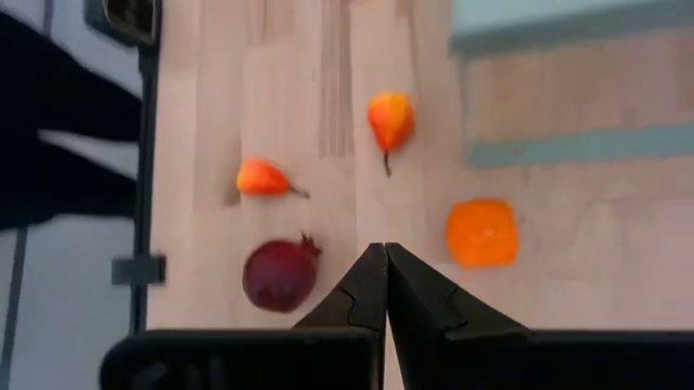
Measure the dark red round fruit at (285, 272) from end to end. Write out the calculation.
Real span ≈ 4.3 cm
Opposite edges: (245, 265), (315, 278)
Span in the image = sqrt((315 - 245)^2 + (278 - 265)^2) = 71 px
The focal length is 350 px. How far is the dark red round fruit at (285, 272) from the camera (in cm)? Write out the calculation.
Depth = focal length * real span / span in the image = 350 * 4.3 / 71 = 21.2 cm
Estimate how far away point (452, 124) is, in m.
0.22
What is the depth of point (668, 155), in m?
0.18
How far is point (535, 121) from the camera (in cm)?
20.9
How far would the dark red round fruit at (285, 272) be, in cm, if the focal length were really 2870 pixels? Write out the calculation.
Depth = focal length * real span / span in the image = 2870 * 4.3 / 71 = 173.8 cm
